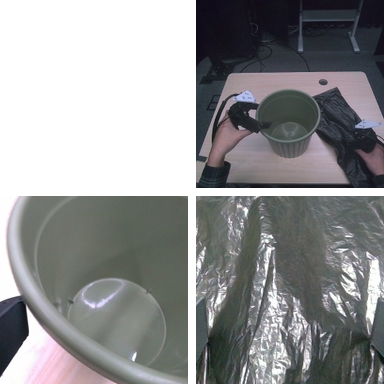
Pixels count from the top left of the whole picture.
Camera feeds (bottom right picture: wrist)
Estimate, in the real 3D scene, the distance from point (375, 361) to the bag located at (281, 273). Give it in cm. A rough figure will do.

about 7 centimeters

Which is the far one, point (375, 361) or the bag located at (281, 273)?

the bag located at (281, 273)

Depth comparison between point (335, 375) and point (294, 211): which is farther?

point (294, 211)

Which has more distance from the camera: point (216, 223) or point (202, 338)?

point (216, 223)

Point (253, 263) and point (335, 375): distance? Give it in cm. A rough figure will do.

about 8 centimeters

